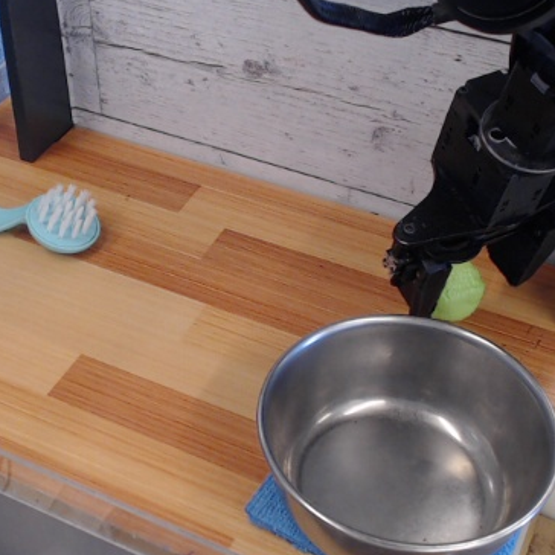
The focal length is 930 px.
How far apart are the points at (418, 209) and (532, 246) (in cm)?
7.4
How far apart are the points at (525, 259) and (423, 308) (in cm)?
6.0
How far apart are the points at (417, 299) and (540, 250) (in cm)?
6.6
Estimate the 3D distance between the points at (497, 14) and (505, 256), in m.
0.228
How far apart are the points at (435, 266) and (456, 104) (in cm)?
7.0
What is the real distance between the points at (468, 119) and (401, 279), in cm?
9.6
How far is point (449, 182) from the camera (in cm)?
41.7
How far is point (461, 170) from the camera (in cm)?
40.5
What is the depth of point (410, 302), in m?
0.456
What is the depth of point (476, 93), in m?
0.387
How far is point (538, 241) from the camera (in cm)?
44.0
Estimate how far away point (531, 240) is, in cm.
44.5
